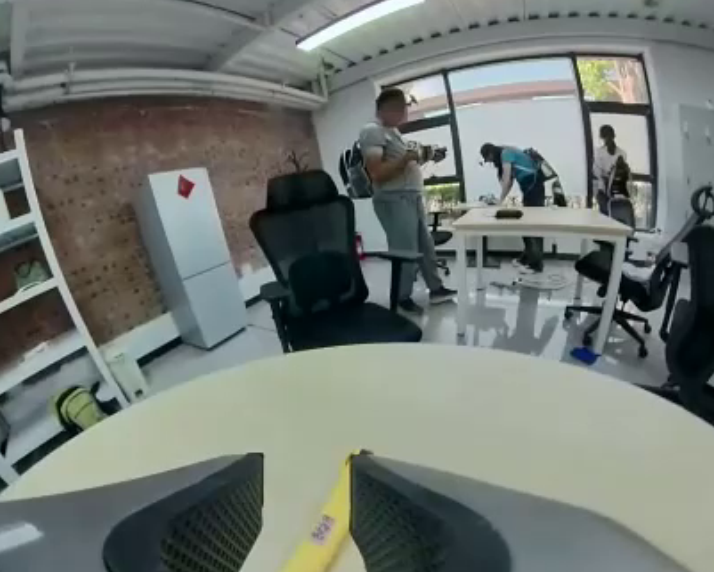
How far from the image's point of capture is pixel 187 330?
2.255 m

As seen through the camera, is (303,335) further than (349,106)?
No

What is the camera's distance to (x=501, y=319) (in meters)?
2.025

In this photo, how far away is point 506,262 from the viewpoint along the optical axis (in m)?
3.218

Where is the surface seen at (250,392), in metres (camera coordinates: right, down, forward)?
(-0.163, 0.165, 0.371)

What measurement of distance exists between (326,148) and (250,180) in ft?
5.535

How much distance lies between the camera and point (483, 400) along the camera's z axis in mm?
307

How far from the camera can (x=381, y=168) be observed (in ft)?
5.937

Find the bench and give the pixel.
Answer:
[570,412]

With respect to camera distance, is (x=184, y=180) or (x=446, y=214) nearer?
(x=184, y=180)

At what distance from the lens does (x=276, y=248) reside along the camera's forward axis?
123.4 centimetres

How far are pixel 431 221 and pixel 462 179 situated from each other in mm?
802

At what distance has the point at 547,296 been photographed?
228.0cm

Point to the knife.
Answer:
(312,551)

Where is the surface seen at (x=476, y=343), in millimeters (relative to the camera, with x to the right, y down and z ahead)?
(826, 369, 1795)

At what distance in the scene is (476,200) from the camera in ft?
12.258

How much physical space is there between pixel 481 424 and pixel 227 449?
311 millimetres

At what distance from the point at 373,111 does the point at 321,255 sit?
3.565 meters

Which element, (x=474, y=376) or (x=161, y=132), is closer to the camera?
(x=474, y=376)
